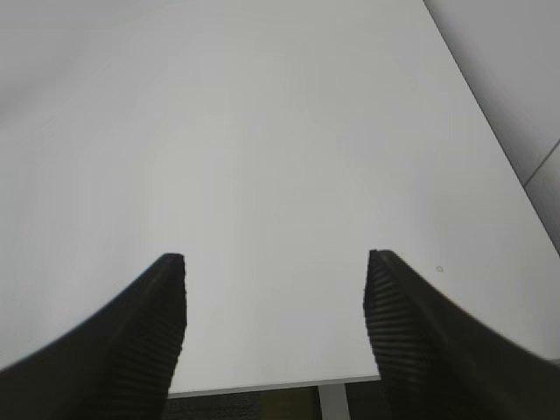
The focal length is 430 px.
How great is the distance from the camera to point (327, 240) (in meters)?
0.44

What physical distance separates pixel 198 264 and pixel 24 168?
229mm

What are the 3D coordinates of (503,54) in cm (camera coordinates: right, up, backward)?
(27.5, 17.4, -53.8)

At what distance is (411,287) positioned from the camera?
9.5cm

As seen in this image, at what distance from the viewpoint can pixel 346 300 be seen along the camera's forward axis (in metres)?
0.40

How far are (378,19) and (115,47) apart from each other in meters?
0.41

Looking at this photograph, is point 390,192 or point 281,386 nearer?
point 281,386

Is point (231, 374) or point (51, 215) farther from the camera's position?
point (51, 215)

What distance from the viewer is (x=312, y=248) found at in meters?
0.43

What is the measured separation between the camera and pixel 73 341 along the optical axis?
0.252 feet

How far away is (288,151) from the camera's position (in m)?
0.52

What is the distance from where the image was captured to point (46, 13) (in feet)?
2.18

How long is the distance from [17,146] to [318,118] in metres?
0.35

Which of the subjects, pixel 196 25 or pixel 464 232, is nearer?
pixel 464 232

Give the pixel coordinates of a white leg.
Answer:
(332, 405)

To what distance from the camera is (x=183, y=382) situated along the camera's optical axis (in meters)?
0.35

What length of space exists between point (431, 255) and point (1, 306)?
0.40 m

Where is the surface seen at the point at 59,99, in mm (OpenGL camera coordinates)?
(-282, 120, -547)
